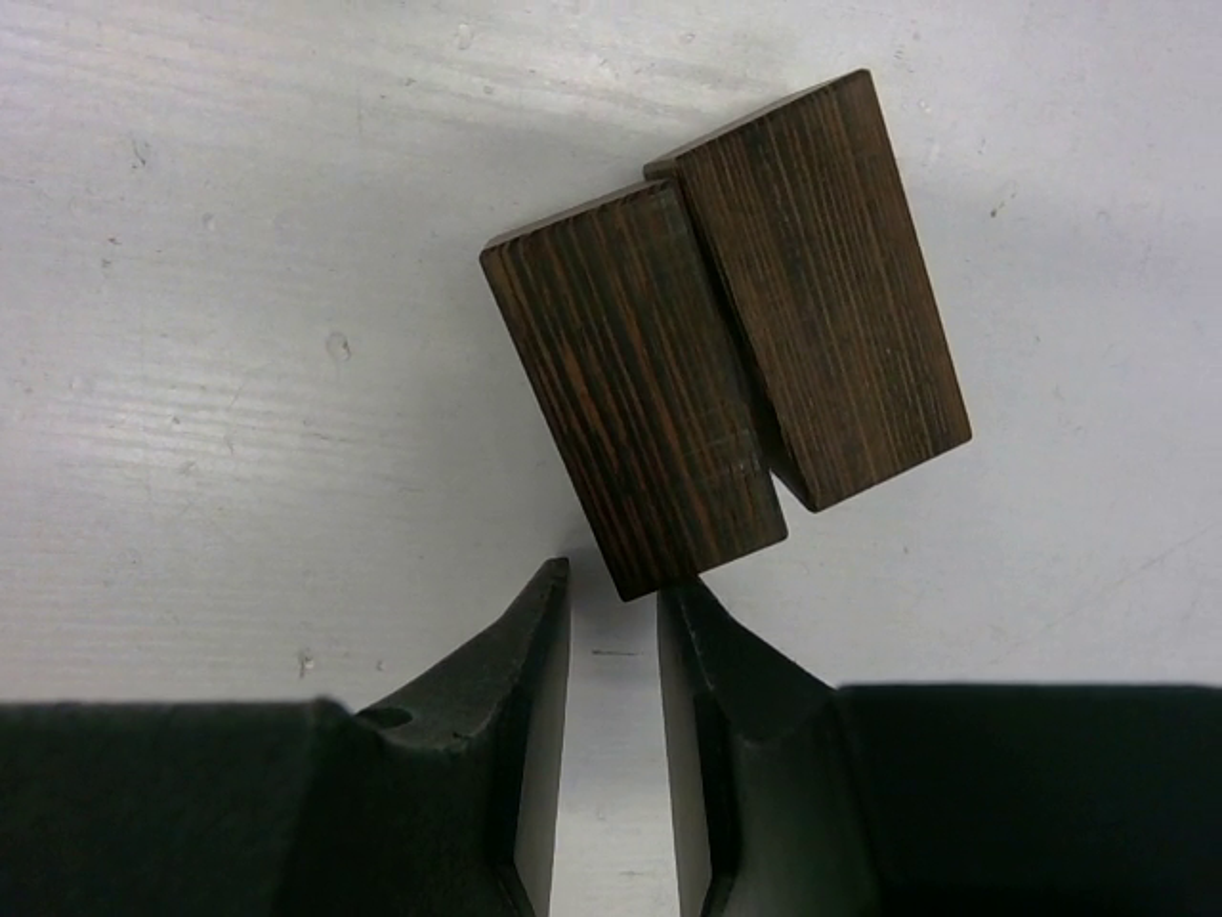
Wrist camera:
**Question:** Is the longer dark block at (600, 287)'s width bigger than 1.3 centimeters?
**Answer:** yes

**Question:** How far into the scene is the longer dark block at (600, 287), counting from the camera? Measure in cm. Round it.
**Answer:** about 10 centimeters

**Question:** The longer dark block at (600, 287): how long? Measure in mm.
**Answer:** about 57 millimeters

